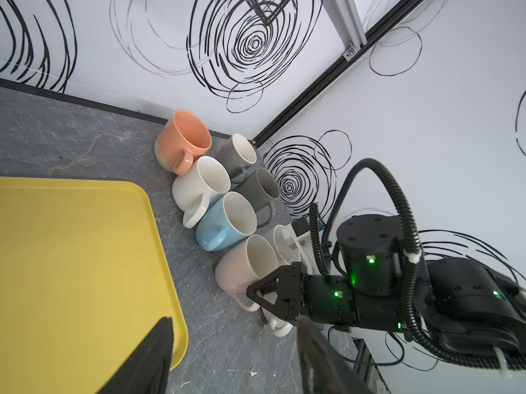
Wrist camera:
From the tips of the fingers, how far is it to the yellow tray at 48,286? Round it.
Roughly 27 centimeters
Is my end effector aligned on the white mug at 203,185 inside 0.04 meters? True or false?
False
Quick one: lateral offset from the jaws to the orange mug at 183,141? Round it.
9 centimeters left
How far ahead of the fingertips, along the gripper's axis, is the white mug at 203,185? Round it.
Roughly 30 centimeters
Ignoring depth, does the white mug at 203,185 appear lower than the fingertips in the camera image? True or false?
False
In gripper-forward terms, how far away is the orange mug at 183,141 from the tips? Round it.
Roughly 34 centimeters
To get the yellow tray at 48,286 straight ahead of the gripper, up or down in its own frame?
Down
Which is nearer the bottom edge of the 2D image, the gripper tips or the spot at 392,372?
The spot at 392,372
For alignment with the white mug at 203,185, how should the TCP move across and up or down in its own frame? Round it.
5 centimeters left / 6 centimeters down
